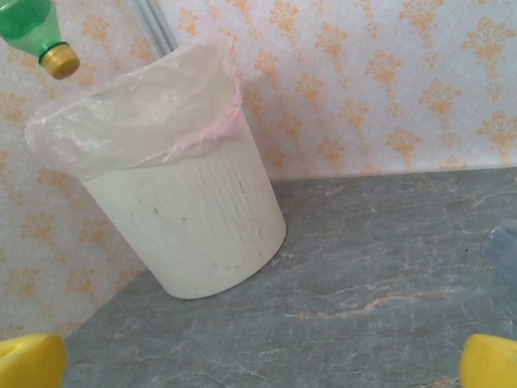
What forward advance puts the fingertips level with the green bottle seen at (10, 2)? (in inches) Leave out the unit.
12

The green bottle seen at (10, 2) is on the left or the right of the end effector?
left

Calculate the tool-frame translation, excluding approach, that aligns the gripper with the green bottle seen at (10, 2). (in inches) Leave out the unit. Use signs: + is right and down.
[-8, -3]

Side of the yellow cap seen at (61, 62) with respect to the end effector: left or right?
left

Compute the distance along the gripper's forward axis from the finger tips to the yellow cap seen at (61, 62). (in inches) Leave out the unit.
12

